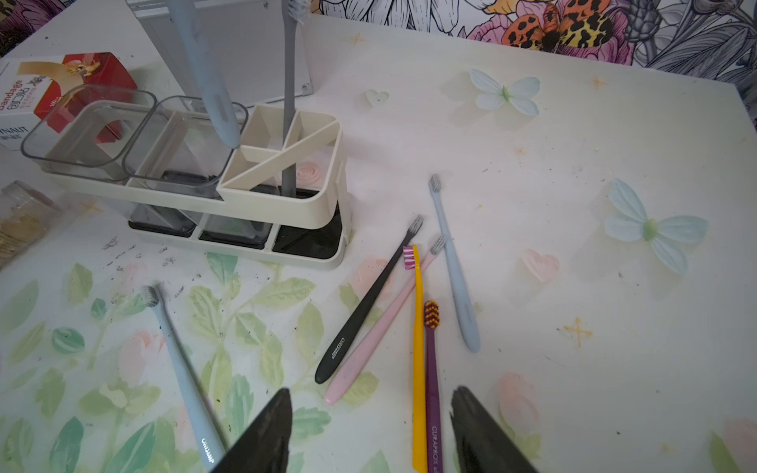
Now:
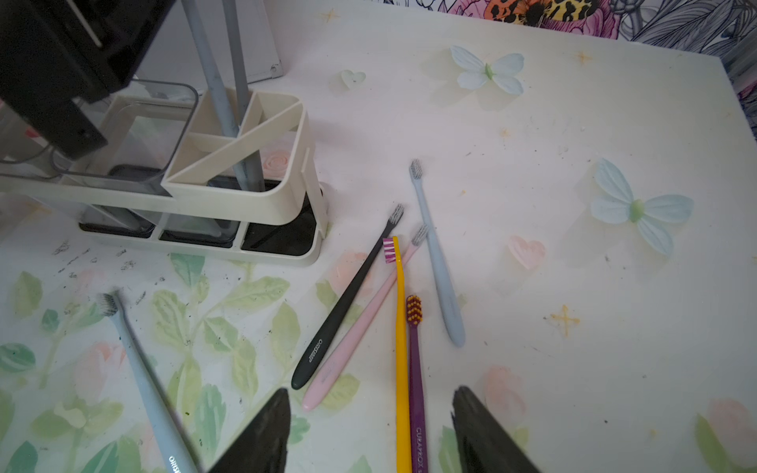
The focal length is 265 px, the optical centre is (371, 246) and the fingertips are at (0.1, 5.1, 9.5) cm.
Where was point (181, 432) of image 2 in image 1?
[212, 417]
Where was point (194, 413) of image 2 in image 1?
[225, 400]
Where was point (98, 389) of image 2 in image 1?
[139, 373]
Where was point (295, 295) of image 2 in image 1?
[319, 295]
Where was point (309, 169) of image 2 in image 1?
[341, 180]
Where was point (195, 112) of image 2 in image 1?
[246, 127]
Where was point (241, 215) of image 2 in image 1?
[282, 218]
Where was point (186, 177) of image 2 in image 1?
[237, 183]
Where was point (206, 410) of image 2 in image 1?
[235, 399]
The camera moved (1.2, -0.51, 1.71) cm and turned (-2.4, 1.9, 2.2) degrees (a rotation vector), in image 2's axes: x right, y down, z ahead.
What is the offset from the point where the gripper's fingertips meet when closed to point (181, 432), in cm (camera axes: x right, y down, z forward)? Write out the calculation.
In image 1: (212, 417)
Lens distortion: small
Without the rotation = (212, 417) rotated by (2.4, -1.9, -2.2) degrees = (211, 411)
Disparity in x = 211 - 181 = 30 px
Pixels from centre = 211 - 371 = -160 px
Depth = (focal length × move right - pixels from centre × move ahead) / disparity = (265 × 1.2 - (-160) × 1.71) / 30 = (318 - (-273.6)) / 30 = 591.6 / 30 = 19.7 cm
Right of the camera ≈ -14.1 cm
Down from the camera ≈ 12.8 cm
Offset = (right, down, depth) - fingertips = (-14.1, 12.8, 19.7) - (0.1, 5.1, 9.5) = (-14.2, 7.7, 10.2) cm
Would the fingertips close on that exact spot? no
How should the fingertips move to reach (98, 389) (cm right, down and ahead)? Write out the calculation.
In image 1: (139, 373)
Lens distortion: small
Without the rotation = (139, 373) rotated by (2.4, -1.9, -2.2) degrees = (133, 372)
Disparity in x = 133 - 98 = 35 px
Pixels from centre = 133 - 371 = -238 px
Depth = (focal length × move right - pixels from centre × move ahead) / disparity = (265 × 1.2 - (-238) × 1.71) / 35 = (318 - (-406.98)) / 35 = 724.98 / 35 = 20.7 cm
Right of the camera ≈ -21.4 cm
Down from the camera ≈ 10.4 cm
Offset = (right, down, depth) - fingertips = (-21.4, 10.4, 20.7) - (0.1, 5.1, 9.5) = (-21.5, 5.3, 11.2) cm
Would the fingertips close on that exact spot? no
